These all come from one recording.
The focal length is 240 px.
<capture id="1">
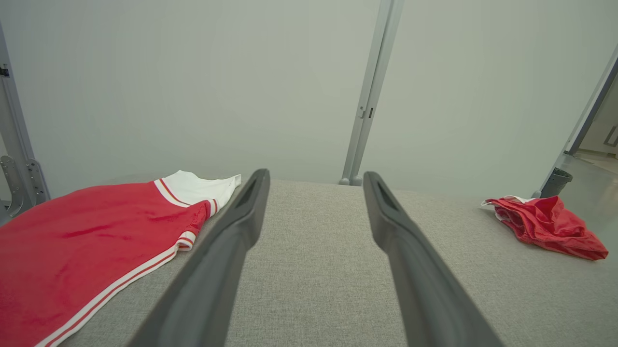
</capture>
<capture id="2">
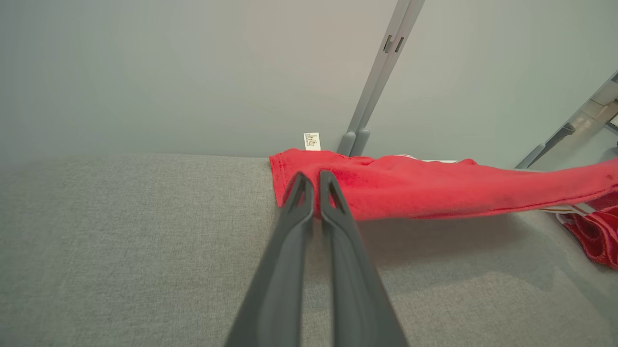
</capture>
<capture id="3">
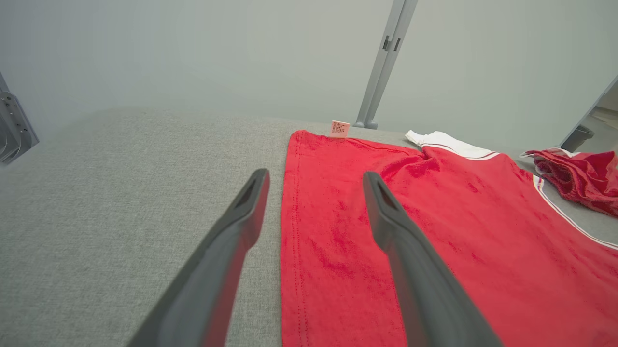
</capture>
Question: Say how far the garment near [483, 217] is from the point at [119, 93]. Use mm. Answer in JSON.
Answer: {"value_mm": 804}

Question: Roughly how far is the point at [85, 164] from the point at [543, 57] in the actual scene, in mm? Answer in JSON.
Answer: {"value_mm": 1145}

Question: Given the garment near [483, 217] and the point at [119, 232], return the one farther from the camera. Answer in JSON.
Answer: {"value": "garment near [483, 217]"}

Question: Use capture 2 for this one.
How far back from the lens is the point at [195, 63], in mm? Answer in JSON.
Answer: {"value_mm": 443}

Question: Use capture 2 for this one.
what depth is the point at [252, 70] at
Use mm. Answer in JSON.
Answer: {"value_mm": 477}

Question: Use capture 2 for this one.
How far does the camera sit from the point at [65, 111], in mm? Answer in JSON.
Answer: {"value_mm": 437}

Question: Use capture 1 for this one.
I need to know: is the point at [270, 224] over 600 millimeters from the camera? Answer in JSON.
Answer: {"value": false}

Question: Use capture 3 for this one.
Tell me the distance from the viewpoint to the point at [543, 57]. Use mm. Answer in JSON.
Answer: {"value_mm": 705}

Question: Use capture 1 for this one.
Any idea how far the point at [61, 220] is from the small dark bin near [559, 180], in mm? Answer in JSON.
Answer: {"value_mm": 1676}

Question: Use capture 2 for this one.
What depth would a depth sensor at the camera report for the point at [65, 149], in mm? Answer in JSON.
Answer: {"value_mm": 484}

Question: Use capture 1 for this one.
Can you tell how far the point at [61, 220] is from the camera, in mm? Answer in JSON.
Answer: {"value_mm": 296}

